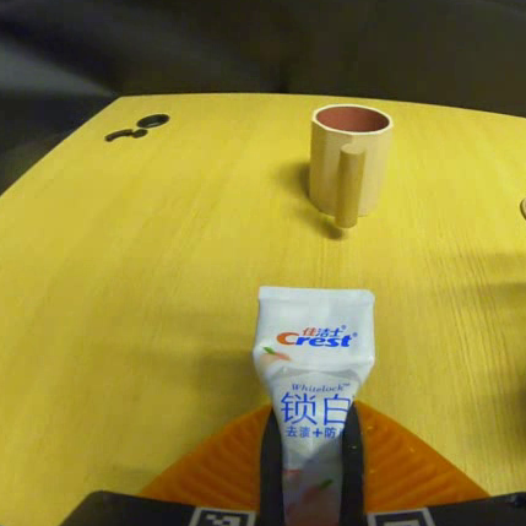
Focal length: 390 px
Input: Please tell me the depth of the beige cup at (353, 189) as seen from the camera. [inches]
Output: about 13.0 inches
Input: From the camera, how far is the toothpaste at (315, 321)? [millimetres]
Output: about 147 millimetres
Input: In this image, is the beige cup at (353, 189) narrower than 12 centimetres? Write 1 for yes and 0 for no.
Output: 1
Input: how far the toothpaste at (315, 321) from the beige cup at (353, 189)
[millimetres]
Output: about 204 millimetres
